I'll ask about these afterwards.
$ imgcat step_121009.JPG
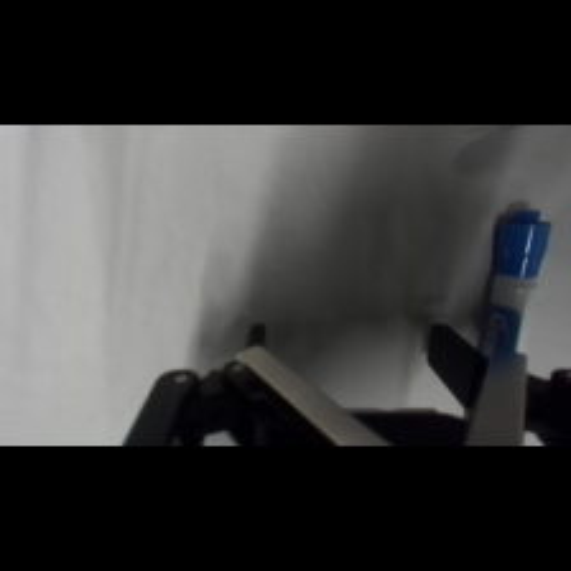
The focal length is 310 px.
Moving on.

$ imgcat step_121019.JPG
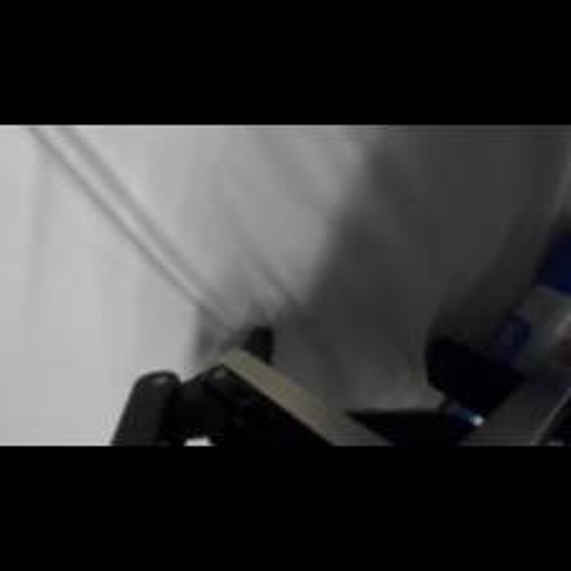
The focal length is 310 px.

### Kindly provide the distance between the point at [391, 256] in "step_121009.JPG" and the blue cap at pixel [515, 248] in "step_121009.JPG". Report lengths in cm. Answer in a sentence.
The distance is about 5.4 centimeters.

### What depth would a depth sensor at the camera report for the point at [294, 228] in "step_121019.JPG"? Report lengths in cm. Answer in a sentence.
Its depth is about 12.8 centimeters.

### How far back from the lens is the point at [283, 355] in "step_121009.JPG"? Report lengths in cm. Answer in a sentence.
The depth is 16.8 centimeters.

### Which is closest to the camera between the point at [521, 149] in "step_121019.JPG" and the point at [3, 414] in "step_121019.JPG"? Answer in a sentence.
It's the point at [521, 149] in "step_121019.JPG".

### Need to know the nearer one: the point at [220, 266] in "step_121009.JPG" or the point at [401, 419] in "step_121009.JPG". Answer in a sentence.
The point at [401, 419] in "step_121009.JPG" is in front.

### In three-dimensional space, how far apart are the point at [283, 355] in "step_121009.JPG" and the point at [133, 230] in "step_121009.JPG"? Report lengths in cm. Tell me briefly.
Somewhere around 10.1 centimeters.

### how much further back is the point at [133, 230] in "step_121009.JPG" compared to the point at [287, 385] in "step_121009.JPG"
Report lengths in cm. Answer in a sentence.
My estimate is 6.3 centimeters.

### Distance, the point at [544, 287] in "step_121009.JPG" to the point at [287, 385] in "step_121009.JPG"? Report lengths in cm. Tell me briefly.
Roughly 14.7 centimeters in a straight line.

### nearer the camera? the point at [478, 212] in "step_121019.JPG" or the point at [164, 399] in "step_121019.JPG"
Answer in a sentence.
The point at [164, 399] in "step_121019.JPG" is the nearer one.

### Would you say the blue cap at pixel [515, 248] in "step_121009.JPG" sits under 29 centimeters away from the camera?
Yes.

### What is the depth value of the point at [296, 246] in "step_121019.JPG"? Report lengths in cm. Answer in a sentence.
That's 13.0 centimeters.

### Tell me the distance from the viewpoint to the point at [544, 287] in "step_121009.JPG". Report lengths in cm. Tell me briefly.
15.4 centimeters or so.

